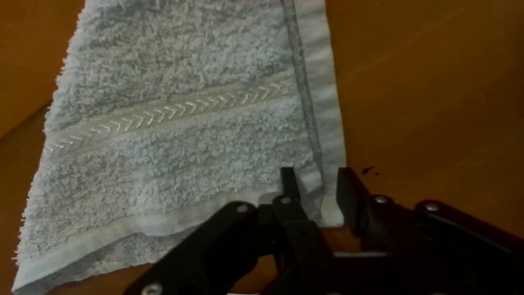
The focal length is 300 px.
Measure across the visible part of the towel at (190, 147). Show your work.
Physical size ≈ 16.6 cm
Edge pixels: (44, 147), (344, 147)
Size in pixels = 344 − 44 = 300 px
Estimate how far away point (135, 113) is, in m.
0.157
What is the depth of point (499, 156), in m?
0.182
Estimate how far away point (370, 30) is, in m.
0.152
